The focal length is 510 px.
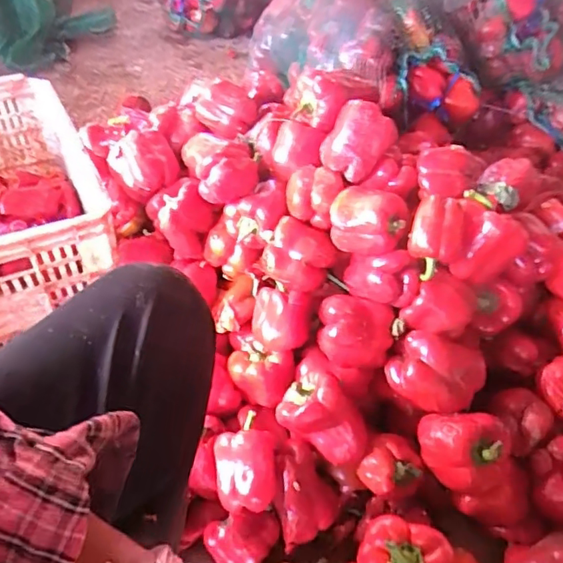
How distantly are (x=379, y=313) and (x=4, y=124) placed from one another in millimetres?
857

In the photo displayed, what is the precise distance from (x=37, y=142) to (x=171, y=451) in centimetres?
86.9

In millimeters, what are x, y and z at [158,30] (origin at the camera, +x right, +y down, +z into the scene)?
(-482, -984, 2010)

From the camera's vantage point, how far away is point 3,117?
1038 mm

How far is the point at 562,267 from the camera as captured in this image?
2.402 ft

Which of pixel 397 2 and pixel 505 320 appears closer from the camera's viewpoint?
pixel 505 320

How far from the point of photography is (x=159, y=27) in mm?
2007

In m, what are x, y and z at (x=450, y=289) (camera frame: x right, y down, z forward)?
(0.228, 0.010, 0.693)

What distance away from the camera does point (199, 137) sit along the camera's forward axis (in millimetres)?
839

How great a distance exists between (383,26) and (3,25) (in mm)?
1783

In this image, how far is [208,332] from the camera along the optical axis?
0.430 meters

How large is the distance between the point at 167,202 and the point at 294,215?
199 millimetres

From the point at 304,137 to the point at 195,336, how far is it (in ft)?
1.482

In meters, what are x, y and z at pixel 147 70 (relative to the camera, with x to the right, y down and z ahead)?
(-0.478, -0.750, 1.824)

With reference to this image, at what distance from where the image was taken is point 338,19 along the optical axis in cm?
116.5

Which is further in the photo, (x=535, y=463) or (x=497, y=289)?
(x=497, y=289)

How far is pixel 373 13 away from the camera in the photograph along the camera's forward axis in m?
1.042

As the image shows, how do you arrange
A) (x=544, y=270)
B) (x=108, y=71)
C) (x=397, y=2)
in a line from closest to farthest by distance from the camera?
(x=544, y=270)
(x=397, y=2)
(x=108, y=71)

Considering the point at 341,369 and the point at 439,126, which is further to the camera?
the point at 439,126

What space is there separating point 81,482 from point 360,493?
52.1cm

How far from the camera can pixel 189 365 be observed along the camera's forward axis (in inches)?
16.93

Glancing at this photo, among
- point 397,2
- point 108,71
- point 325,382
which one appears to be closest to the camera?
point 325,382

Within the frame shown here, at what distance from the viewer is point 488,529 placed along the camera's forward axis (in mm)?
687
